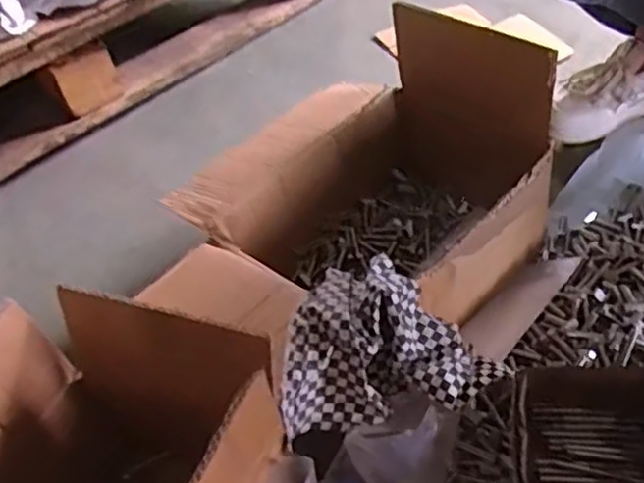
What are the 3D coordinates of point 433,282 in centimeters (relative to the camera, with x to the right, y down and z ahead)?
(11.6, 4.2, 71.3)

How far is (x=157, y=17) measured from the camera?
1272 millimetres

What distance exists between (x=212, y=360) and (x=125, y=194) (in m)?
0.624

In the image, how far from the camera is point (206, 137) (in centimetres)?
126.0

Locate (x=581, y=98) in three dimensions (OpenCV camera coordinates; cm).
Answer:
(39.6, -21.7, 104.7)

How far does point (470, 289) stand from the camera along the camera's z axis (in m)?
0.792

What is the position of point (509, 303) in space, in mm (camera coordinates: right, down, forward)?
(234, 78, 849)

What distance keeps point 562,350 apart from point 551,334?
26 mm

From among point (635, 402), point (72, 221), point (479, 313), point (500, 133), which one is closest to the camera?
point (635, 402)

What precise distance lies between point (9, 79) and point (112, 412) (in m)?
0.603

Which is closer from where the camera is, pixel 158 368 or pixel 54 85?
pixel 158 368

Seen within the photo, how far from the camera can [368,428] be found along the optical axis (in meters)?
0.637

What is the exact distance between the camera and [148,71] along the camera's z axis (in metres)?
1.310

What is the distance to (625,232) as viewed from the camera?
35.67 inches

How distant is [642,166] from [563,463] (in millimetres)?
574

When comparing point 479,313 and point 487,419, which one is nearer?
point 487,419

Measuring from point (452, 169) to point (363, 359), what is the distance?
18.09 inches

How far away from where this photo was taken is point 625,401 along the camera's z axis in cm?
61.1

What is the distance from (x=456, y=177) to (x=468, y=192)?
32 mm

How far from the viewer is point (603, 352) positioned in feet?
2.377

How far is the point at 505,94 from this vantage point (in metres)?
0.957

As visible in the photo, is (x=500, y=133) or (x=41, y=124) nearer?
(x=500, y=133)

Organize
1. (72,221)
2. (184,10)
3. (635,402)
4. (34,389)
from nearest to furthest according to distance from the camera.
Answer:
(635,402) → (34,389) → (72,221) → (184,10)
